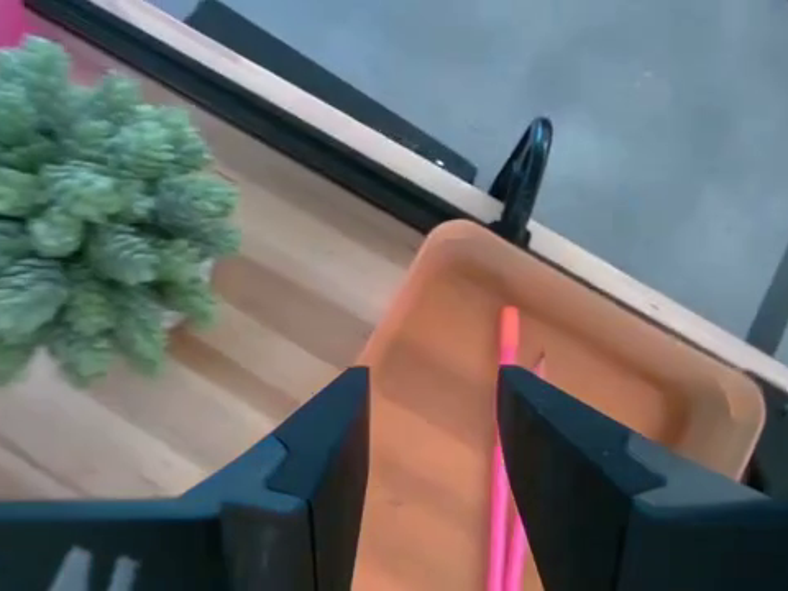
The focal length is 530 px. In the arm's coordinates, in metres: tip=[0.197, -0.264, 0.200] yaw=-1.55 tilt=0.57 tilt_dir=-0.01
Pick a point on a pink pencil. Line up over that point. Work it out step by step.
Pink pencil: pixel (498, 516)
Where the gripper would land: (401, 403)
Gap right in the image ≈ 0.054 m
Gap up in the image ≈ -0.063 m
Image right, in the arm's axes = (cos(yaw), sin(yaw)) = (cos(-1.55), sin(-1.55)) = (0.021, -1.000)
Image up, in the arm's axes = (-sin(yaw), cos(yaw)) = (1.000, 0.021)
Move = gap right × image right + gap up × image up = 0.054 × (0.021, -1.000) + (-0.063) × (1.000, 0.021) = (-0.062, -0.055) m
New position = tip + move = (0.197, -0.264) + (-0.062, -0.055) = (0.135, -0.319) m
Distance to move = √((-0.062)² + (-0.055)²) = 0.083 m
Lined up to begin with (within 0.02 m)? 0.083 ≥ 0.02, so no
